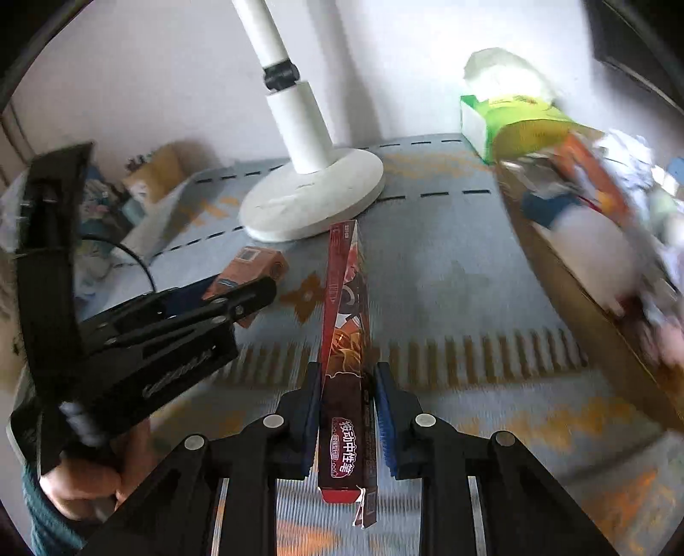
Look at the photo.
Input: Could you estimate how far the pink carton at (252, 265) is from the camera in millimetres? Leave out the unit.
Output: 162
